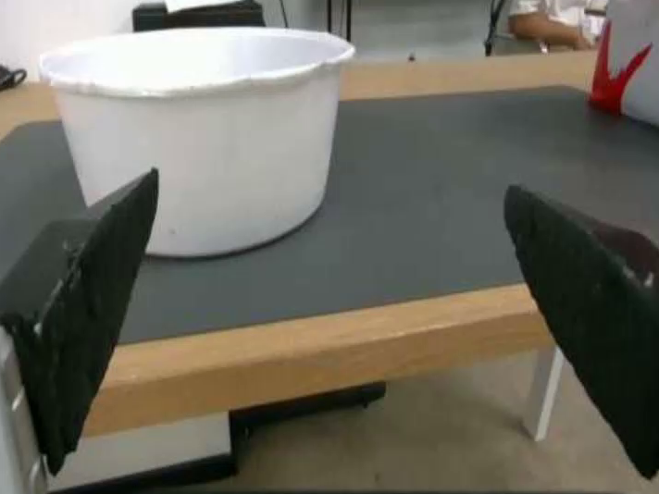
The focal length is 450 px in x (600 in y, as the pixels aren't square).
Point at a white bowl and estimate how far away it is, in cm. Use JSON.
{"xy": [229, 110], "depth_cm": 27.4}
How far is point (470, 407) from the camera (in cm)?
128.3
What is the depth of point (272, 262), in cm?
31.3
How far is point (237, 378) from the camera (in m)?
0.255
